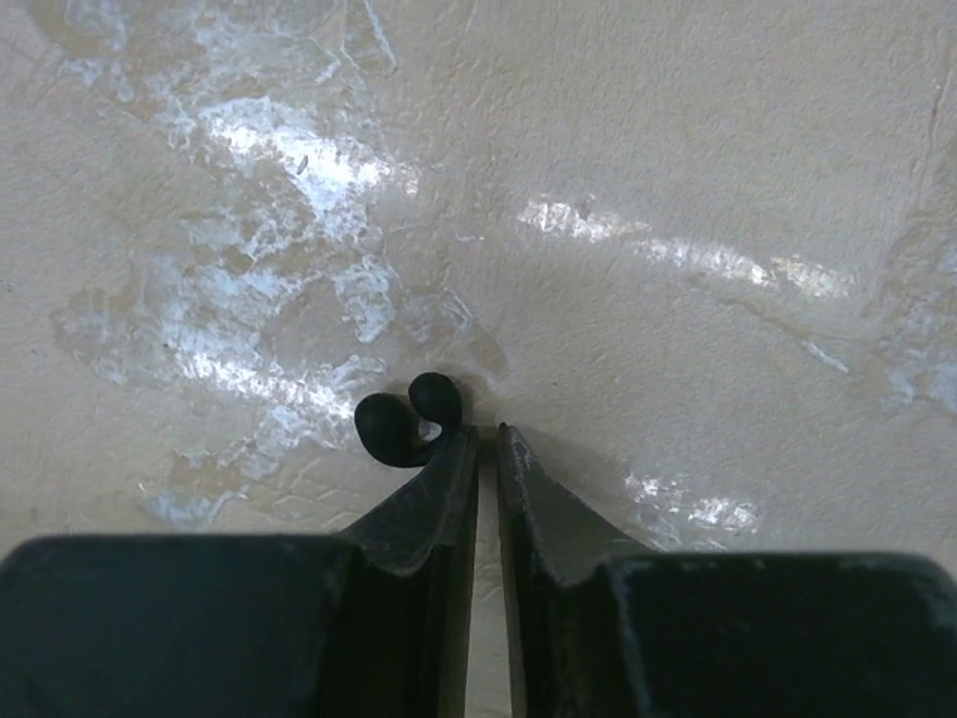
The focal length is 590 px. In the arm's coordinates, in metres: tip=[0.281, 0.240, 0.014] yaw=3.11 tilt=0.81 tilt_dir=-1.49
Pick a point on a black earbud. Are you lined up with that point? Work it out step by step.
Black earbud: at (386, 425)
Where the gripper would land if lowered straight down: (486, 436)
Offset right in the picture ≈ -0.025 m
Offset up in the picture ≈ 0.004 m
Picture right, in the arm's axes = (cos(yaw), sin(yaw)) = (cos(3.11), sin(3.11)) = (-1.000, 0.032)
Picture up, in the arm's axes = (-sin(yaw), cos(yaw)) = (-0.032, -1.000)
Move = offset right × picture right + offset up × picture up = -0.025 × (-1.000, 0.032) + 0.004 × (-0.032, -1.000) = (0.025, -0.005) m
Target = tip + move = (0.281, 0.240) + (0.025, -0.005) = (0.306, 0.235) m
Distance to move = √(0.025² + (-0.005)²) = 0.025 m
Lined up (within 0.02 m)? 0.025 ≥ 0.02, so no
